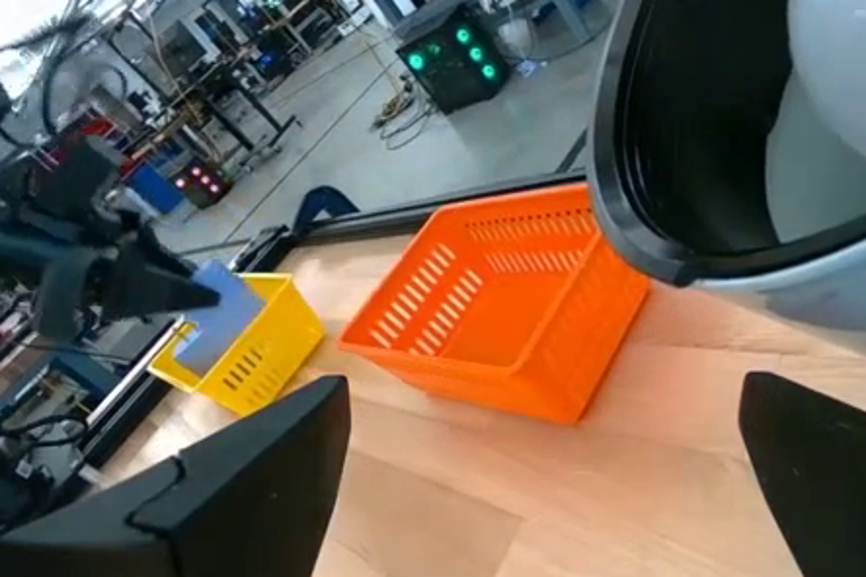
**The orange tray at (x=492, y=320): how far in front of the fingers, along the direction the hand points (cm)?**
Approximately 25.1 centimetres

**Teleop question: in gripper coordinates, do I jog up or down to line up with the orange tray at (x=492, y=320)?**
Down

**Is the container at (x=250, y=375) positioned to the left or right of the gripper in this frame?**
Left

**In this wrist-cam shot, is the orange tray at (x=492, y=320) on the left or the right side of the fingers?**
Left

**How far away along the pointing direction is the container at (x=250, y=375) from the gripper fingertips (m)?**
Approximately 0.316 metres

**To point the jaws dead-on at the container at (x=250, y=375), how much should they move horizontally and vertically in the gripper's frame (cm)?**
18.9 centimetres left, then 16.3 centimetres down

